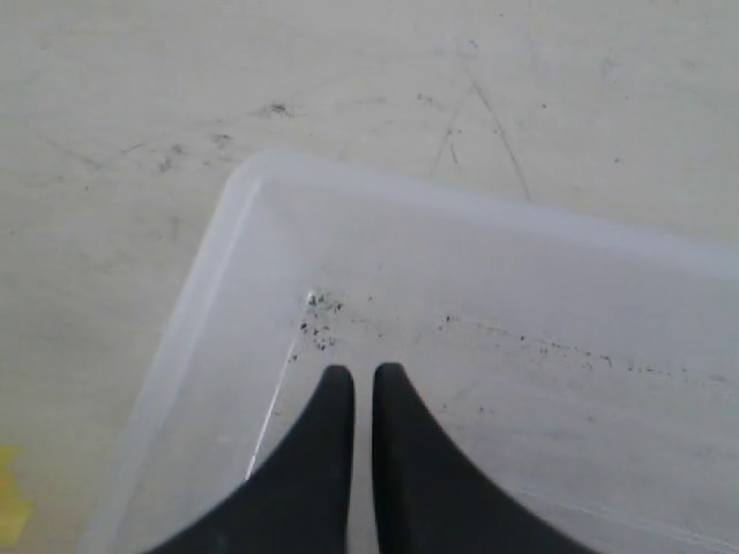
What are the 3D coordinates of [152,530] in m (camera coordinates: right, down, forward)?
(-0.054, 0.070, 0.145)

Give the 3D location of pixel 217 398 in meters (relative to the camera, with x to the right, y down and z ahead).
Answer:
(-0.041, 0.040, 0.157)

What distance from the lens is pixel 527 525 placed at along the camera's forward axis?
2.64 inches

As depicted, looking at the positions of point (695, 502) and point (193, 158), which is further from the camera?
point (193, 158)

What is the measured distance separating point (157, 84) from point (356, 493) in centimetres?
15.0

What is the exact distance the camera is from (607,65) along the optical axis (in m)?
0.19

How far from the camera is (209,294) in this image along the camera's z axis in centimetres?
16.9

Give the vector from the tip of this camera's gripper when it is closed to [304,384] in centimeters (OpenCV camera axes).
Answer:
(-1.7, 0.4, 3.7)

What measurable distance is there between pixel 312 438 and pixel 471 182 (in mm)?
112

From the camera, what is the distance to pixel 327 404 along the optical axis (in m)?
0.10

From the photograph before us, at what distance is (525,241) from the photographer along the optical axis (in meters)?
0.17

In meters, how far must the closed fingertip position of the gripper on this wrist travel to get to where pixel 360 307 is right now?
0.05

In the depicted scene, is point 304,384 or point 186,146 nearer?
point 304,384

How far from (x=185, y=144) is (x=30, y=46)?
7.8 cm

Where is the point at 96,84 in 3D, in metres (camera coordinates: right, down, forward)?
(-0.096, -0.059, 0.203)

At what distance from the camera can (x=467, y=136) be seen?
0.607 ft

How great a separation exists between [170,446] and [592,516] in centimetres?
10.9

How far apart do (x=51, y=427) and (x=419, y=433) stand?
11.6cm

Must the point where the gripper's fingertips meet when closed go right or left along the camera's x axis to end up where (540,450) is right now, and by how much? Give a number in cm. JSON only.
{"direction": "right", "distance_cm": 4.5}

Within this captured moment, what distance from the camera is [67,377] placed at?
0.16m

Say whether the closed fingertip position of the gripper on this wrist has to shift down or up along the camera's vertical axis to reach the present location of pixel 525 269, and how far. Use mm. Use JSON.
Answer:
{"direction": "up", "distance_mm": 27}

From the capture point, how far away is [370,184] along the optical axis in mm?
180

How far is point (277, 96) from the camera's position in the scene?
7.72 inches

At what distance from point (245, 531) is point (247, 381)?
0.316 feet
